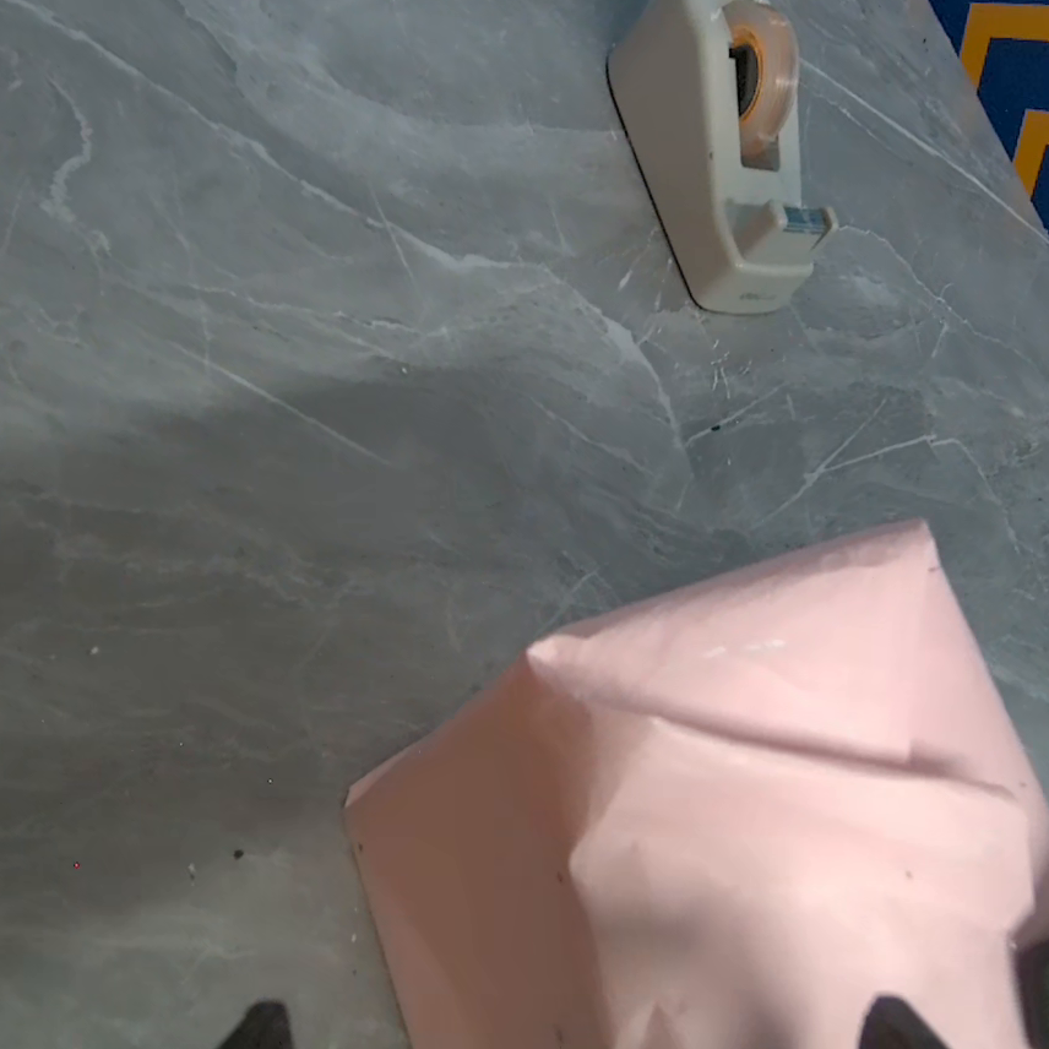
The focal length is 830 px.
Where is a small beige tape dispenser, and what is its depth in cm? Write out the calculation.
Location: (705, 63)
Endpoints: (642, 171), (796, 112)
Apparent span = sqrt((796 - 642)^2 + (171 - 112)^2) = 165 px
Actual span ≈ 6.2 cm
Distance from the camera = focal length * actual span / apparent span = 830 * 6.2 / 165 = 31.2 cm
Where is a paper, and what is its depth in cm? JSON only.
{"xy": [836, 814], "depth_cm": 12.1}
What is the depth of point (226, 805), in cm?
19.6
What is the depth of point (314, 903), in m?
0.199
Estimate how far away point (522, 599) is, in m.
0.253
